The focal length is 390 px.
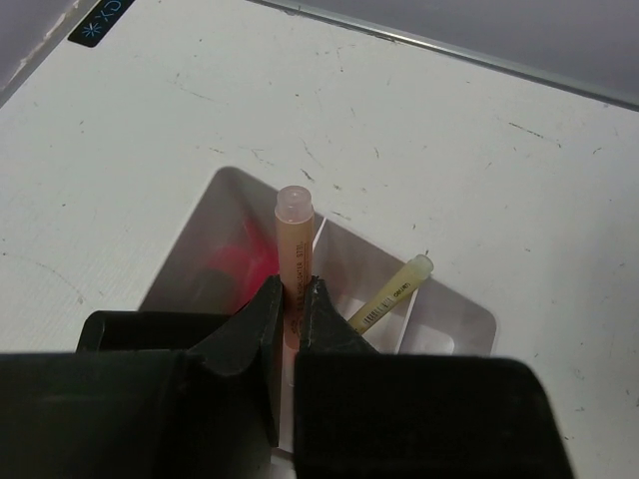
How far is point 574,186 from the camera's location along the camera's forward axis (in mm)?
304

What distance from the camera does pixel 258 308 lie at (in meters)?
0.110

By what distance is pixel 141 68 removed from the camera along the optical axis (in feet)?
1.203

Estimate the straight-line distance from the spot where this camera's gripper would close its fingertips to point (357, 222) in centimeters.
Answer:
15.9

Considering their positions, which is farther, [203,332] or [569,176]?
[569,176]

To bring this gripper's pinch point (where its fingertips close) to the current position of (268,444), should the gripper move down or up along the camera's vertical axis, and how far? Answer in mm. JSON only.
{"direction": "down", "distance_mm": 36}

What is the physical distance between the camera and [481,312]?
204 millimetres

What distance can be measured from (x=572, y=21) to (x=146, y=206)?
0.401 metres

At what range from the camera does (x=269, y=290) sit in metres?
0.127

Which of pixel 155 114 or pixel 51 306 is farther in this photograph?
pixel 155 114

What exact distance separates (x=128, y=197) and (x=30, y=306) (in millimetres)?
107

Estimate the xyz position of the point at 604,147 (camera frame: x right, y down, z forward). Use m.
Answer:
(0.238, -0.078, 0.316)

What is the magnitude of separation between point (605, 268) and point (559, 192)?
66mm

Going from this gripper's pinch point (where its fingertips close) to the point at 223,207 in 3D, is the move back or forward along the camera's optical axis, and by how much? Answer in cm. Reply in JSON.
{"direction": "forward", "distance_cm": 2.8}

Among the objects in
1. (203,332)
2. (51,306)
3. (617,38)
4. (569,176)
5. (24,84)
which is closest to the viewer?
(203,332)

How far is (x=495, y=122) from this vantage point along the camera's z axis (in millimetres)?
329

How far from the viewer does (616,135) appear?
1.048 ft

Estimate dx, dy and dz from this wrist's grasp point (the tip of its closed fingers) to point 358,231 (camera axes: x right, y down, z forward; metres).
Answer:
(0.041, -0.026, 0.147)

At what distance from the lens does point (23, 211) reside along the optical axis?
31.5 cm

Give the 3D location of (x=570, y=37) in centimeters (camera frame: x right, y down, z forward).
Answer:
(23.5, -18.7, 35.3)

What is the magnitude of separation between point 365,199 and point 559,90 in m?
0.204

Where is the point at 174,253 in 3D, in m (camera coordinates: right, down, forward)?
(-0.054, 0.004, 0.154)

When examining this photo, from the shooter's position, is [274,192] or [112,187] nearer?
[274,192]

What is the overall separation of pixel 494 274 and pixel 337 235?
0.155 m

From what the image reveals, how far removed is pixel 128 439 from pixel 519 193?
32.7 cm

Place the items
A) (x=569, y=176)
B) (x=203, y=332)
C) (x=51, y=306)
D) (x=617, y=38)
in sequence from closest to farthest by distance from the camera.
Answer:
(x=203, y=332) < (x=51, y=306) < (x=569, y=176) < (x=617, y=38)

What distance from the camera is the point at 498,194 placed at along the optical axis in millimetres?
303
